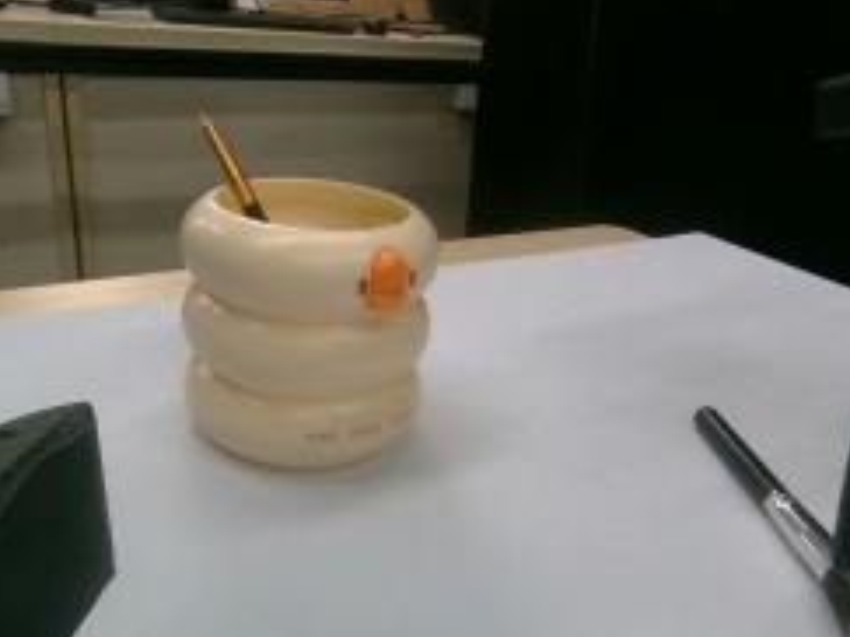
Q: How wide is the cup where the fingers would close on it? In inches, please.
A: 3.8 inches
Q: The cup — depth? In inches, please.
A: 10.6 inches
